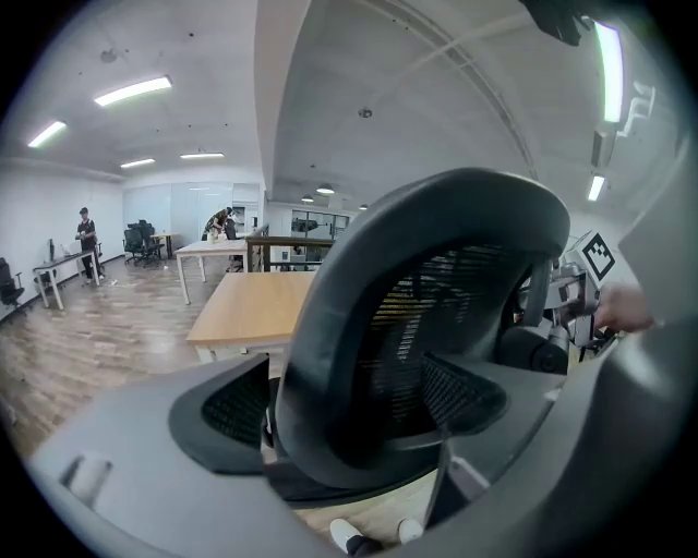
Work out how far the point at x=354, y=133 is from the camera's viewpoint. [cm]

In this image, the depth of the point at x=354, y=133 is roughly 312.3 centimeters.

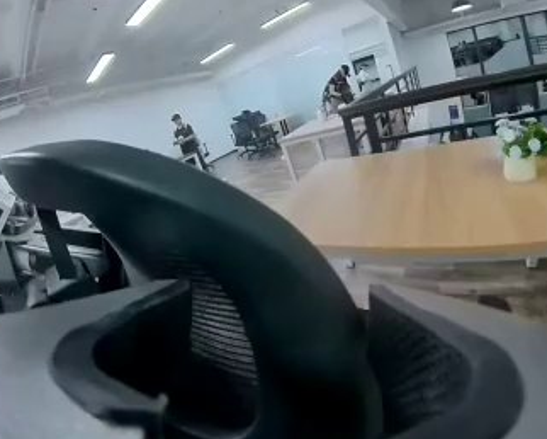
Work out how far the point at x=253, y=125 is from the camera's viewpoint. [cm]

In this image, the depth of the point at x=253, y=125 is roughly 570.6 centimeters.

